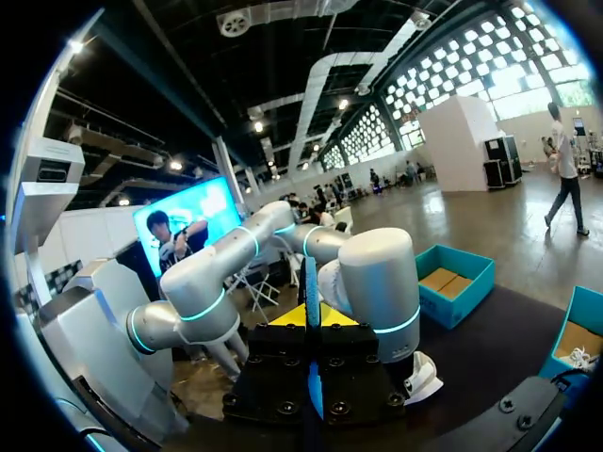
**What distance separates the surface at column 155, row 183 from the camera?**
It's 4760 millimetres away.

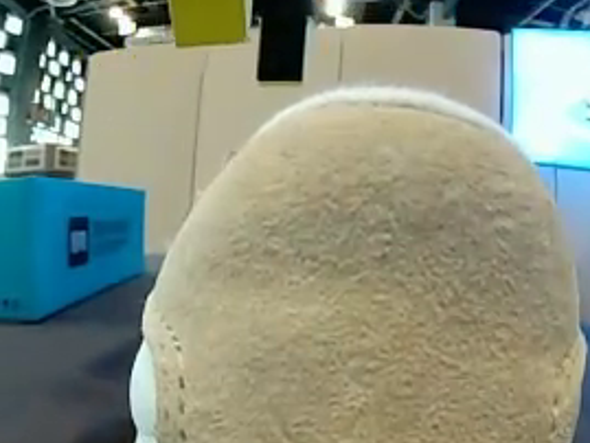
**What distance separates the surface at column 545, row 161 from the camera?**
It's 1794 millimetres away.

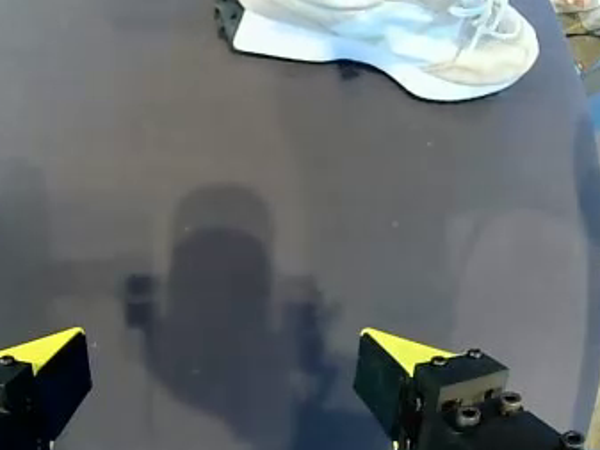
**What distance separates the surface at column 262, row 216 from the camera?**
It's 261 millimetres away.

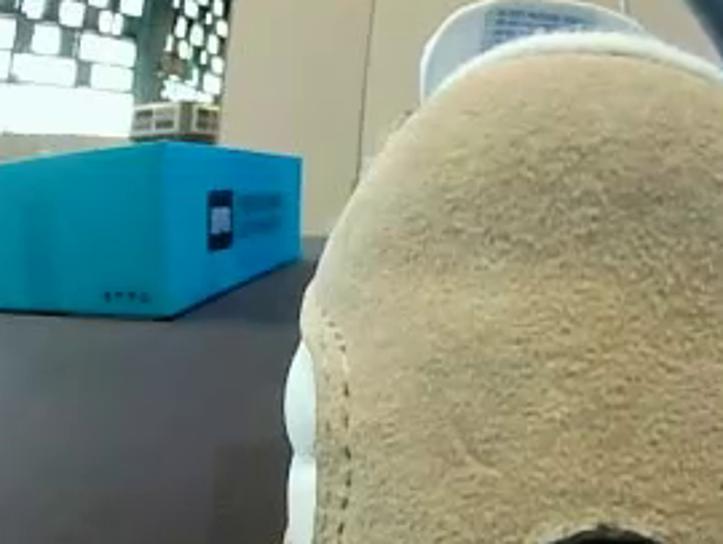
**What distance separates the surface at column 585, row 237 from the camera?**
It's 55 millimetres away.

